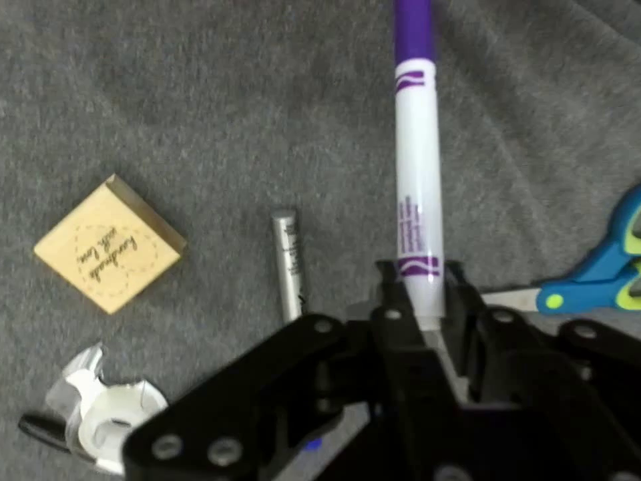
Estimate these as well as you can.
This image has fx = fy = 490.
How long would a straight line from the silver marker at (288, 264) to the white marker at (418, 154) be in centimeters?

12.9 cm

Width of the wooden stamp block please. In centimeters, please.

5.6 cm

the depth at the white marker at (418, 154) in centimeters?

16.5 cm

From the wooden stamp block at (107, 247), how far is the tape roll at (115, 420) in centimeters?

11.9 cm

